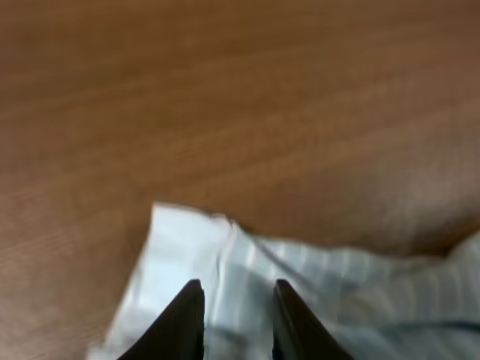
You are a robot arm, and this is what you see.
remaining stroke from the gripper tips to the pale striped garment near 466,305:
0.040m.
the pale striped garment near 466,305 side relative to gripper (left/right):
Right.
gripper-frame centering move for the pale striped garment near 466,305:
Right: 0.107m and down: 0.047m.
